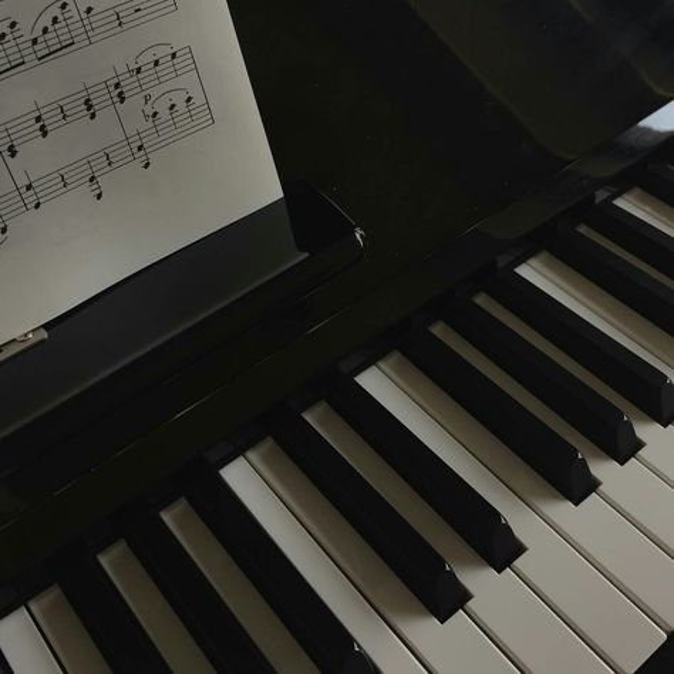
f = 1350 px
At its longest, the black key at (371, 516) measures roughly 86 millimeters.
